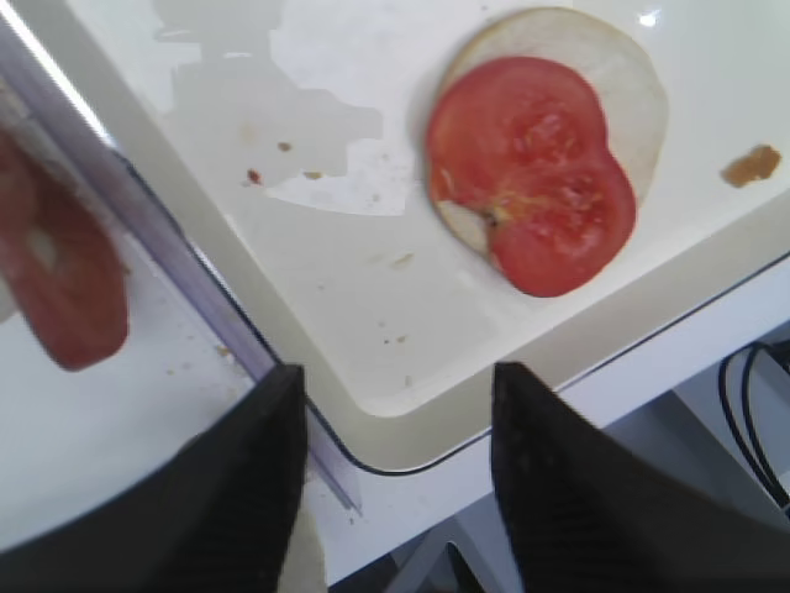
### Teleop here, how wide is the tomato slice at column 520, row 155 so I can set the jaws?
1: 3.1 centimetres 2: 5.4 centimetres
2

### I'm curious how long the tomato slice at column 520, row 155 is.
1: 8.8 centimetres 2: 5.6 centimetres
1

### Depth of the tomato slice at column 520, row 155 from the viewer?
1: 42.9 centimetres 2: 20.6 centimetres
2

